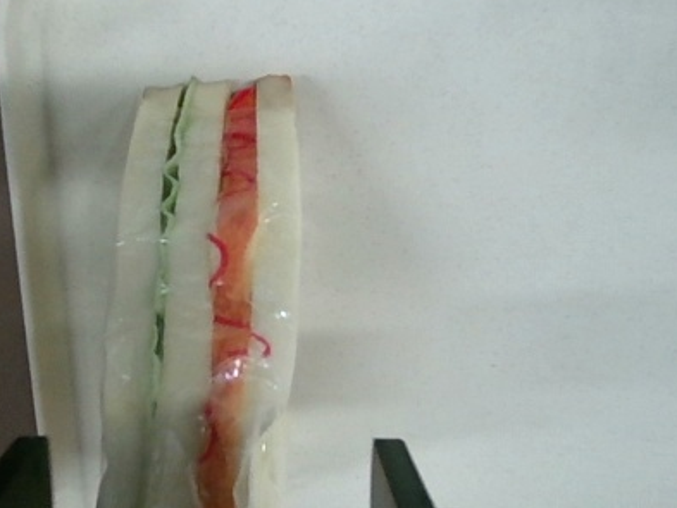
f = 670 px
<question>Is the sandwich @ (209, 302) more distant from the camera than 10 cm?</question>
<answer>yes</answer>
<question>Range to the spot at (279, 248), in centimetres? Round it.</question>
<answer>17 cm</answer>
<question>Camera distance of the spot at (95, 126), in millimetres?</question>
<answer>205 mm</answer>
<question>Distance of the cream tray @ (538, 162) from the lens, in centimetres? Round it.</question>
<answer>22 cm</answer>
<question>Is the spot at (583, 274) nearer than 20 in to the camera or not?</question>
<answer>yes</answer>
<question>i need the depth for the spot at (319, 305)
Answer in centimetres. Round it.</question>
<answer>23 cm</answer>
